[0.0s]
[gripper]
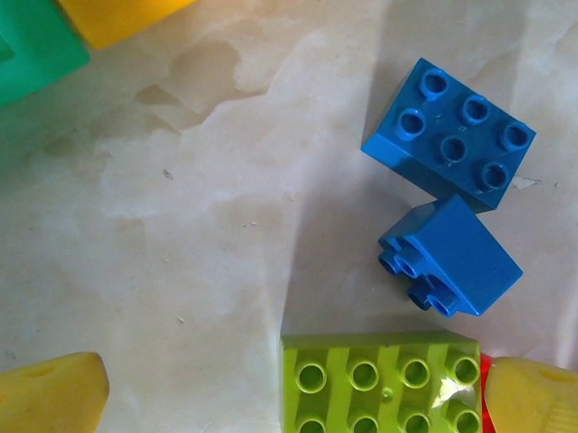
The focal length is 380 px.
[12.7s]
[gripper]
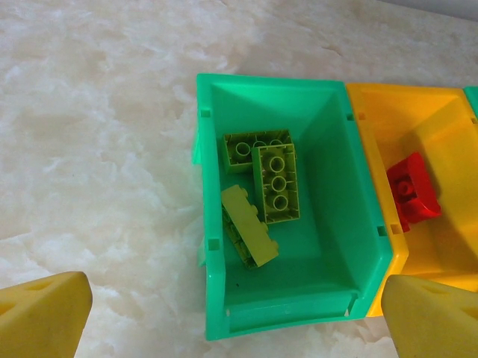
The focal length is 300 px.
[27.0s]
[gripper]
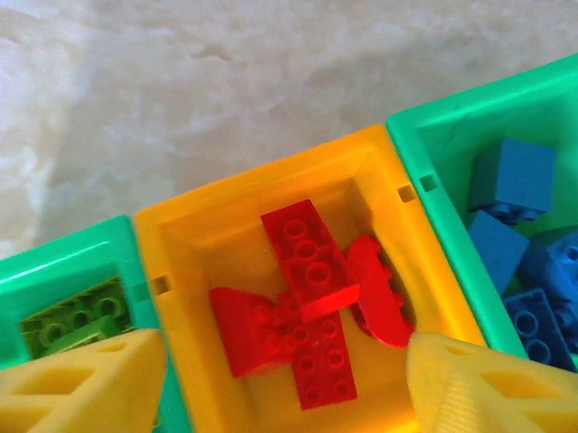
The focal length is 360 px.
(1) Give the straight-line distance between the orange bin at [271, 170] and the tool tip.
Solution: 0.08 m
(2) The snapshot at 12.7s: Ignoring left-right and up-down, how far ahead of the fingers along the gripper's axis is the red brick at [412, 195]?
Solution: 0.17 m
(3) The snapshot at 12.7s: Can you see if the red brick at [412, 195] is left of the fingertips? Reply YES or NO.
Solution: NO
